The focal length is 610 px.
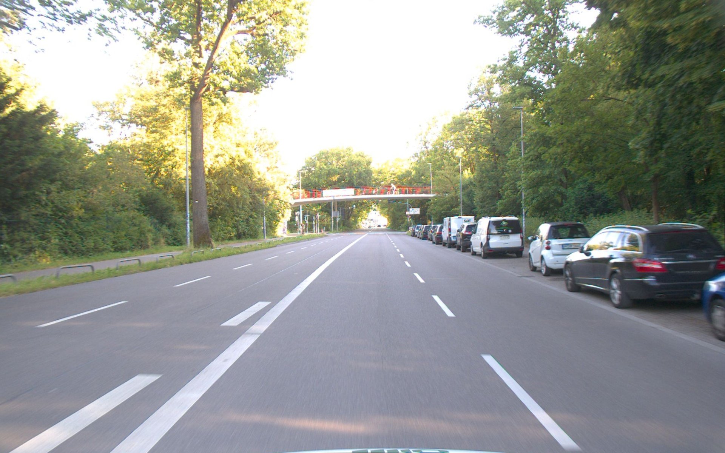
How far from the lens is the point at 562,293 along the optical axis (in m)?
13.8

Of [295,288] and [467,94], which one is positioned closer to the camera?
[295,288]

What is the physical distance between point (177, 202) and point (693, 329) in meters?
40.2

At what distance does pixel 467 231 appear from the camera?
33.8 metres

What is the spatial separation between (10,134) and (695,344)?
2048cm

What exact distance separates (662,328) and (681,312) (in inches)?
65.4

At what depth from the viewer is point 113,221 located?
3185 centimetres

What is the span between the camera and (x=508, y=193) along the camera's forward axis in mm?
47081

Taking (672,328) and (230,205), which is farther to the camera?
(230,205)

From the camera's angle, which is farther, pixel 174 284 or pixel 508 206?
pixel 508 206

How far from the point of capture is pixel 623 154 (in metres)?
21.9

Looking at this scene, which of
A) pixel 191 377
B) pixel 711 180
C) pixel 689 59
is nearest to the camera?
pixel 191 377

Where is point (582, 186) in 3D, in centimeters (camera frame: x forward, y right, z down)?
(3037, 1068, -171)

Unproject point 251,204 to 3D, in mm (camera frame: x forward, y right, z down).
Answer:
(50581, -9733, -1491)

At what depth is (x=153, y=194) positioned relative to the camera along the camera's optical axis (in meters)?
38.4

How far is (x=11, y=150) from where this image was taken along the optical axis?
1806 centimetres

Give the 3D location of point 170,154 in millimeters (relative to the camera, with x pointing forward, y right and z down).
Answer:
(41349, -13393, -4404)

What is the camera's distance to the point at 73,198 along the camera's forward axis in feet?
85.5

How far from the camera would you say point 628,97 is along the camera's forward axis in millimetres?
17747

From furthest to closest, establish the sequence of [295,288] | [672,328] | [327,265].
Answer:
1. [327,265]
2. [295,288]
3. [672,328]

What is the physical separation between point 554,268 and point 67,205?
781 inches

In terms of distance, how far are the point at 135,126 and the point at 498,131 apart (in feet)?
105

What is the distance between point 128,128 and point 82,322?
1611 inches
